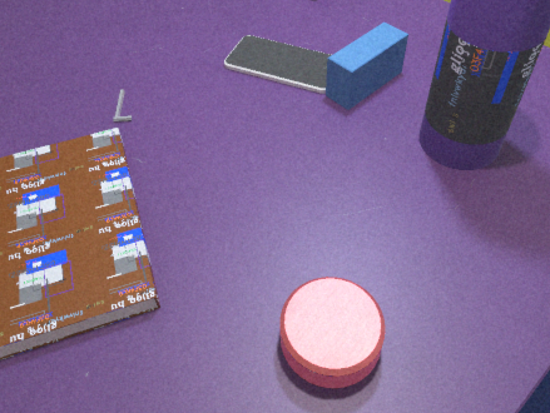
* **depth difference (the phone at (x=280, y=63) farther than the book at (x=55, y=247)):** 0.177 meters
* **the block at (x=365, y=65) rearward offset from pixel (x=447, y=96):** 0.086 meters
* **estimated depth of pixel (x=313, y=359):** 0.424 meters
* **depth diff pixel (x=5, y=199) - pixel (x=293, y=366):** 0.105 meters
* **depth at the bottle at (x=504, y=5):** 0.423 meters
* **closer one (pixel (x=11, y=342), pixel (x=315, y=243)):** pixel (x=11, y=342)
